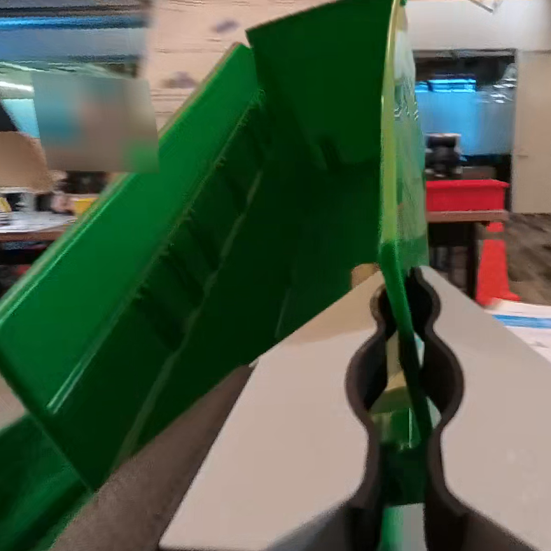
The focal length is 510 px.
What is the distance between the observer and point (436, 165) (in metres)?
2.34

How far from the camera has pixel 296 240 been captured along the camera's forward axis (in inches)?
12.20

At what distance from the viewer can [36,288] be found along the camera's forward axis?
15.9 cm

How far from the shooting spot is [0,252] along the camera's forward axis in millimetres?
2565

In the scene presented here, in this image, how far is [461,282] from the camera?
3.54 meters

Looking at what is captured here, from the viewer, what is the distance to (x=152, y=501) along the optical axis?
0.245 feet

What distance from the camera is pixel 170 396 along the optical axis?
18.9 cm

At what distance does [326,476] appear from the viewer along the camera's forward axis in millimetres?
72
